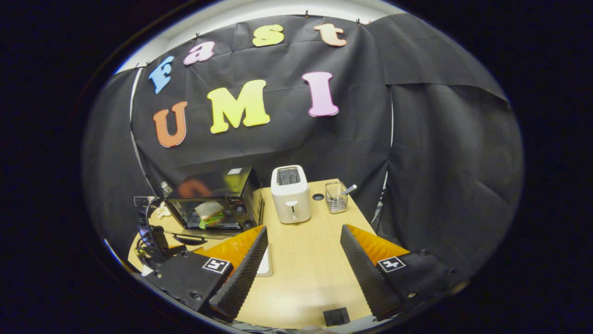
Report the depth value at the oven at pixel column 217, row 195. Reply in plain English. The camera sees the oven at pixel column 217, row 195 at a depth of 383 millimeters.
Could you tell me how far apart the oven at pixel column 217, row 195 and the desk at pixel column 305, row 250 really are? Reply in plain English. distance from the oven at pixel column 217, row 195 to the desk at pixel column 305, row 250 is roughly 310 millimeters
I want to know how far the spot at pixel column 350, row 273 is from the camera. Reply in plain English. Relative to the camera, the spot at pixel column 350, row 273 sits at a depth of 268 millimeters.
